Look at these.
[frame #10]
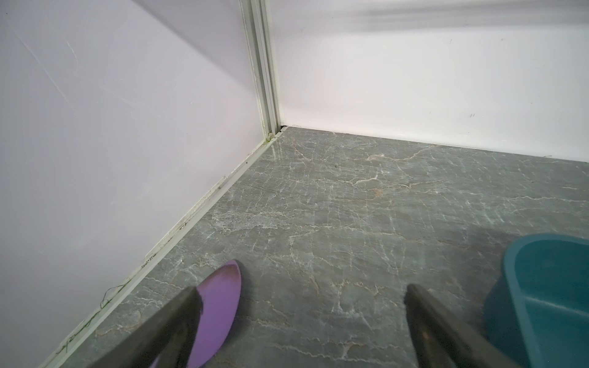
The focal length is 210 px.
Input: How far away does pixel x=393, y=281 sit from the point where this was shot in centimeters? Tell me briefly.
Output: Close to 20.2 cm.
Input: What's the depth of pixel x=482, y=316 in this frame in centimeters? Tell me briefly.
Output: Somewhere near 17.3 cm.
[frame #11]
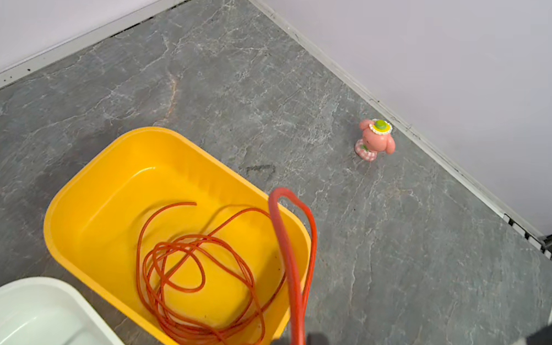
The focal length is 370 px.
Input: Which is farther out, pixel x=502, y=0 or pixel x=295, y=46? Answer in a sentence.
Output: It would be pixel x=295, y=46.
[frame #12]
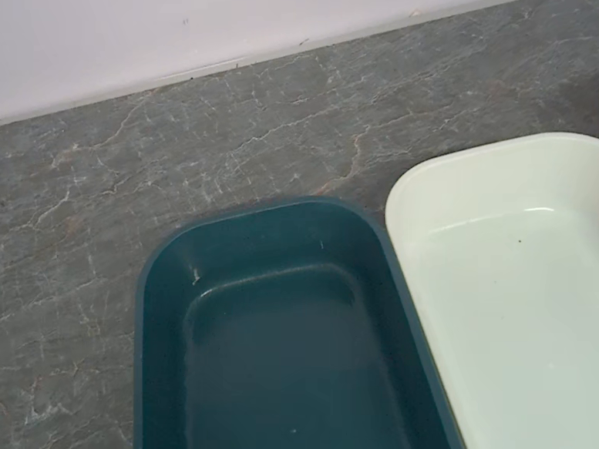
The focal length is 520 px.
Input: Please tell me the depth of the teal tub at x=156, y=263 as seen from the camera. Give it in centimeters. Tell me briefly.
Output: Estimated at 34.6 cm.
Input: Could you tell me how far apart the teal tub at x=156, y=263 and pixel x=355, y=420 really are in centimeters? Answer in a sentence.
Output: My estimate is 15.9 cm.
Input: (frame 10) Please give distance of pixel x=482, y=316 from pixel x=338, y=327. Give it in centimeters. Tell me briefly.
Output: Approximately 11.9 cm.
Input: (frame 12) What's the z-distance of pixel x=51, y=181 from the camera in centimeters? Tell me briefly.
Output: Close to 48.8 cm.
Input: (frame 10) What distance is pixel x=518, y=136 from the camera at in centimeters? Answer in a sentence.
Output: It's about 35.0 cm away.
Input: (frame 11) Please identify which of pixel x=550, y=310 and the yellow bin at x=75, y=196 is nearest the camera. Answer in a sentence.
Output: The yellow bin at x=75, y=196 is closer to the camera.
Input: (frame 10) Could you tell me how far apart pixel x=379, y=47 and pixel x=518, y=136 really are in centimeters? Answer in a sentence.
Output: They're about 27.5 cm apart.
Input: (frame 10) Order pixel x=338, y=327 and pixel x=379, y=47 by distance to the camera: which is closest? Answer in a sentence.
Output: Pixel x=338, y=327 is nearer the lens.
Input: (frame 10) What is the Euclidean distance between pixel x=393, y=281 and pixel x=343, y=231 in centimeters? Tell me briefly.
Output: 7.3 cm
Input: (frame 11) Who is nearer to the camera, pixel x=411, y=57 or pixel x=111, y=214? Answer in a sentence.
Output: Pixel x=111, y=214 is nearer the lens.
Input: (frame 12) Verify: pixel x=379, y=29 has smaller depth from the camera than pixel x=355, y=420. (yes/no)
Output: No
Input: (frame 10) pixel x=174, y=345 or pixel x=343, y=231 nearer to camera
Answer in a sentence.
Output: Pixel x=174, y=345 is the nearer one.
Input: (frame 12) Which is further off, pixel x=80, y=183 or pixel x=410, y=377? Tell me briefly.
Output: pixel x=80, y=183
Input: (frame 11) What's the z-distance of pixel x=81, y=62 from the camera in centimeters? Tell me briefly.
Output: 51.5 cm from the camera.
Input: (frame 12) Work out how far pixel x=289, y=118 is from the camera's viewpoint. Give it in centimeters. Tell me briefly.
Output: Around 50.4 cm.
